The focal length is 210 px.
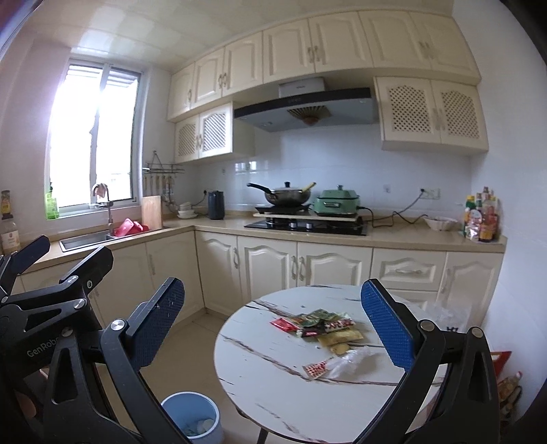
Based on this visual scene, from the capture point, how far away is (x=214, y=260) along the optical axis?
1.439 metres

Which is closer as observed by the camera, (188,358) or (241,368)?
(241,368)

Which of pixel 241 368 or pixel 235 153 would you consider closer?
pixel 241 368

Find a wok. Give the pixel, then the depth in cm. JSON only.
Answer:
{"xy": [287, 196], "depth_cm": 130.0}

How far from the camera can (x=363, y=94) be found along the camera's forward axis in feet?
3.058

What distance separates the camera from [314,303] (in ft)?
1.911

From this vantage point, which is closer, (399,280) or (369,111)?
(399,280)

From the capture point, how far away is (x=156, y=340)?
0.074 meters

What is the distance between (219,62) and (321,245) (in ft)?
5.572

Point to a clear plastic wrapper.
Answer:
[345, 363]

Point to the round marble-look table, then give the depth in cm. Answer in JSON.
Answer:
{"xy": [267, 368], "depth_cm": 33.7}

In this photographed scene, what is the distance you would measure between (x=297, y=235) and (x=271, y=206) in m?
0.329

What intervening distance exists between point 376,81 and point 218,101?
3.993 feet

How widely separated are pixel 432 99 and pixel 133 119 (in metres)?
2.439

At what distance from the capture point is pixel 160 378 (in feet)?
2.797

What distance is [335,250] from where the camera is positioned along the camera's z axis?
1.032 metres

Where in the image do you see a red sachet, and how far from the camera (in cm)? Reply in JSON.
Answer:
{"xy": [283, 324], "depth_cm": 48.1}

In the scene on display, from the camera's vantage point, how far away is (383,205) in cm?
138.1

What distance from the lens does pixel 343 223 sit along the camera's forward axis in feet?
4.013

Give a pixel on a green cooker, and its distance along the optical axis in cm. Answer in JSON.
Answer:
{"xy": [337, 203], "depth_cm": 107.8}

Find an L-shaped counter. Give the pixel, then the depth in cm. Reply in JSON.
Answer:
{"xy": [392, 237], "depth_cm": 95.7}

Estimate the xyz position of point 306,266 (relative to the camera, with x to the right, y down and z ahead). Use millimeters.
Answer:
(201, 251, 1117)

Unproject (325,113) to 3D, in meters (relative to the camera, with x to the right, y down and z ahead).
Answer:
(0.366, -0.705, 1.233)
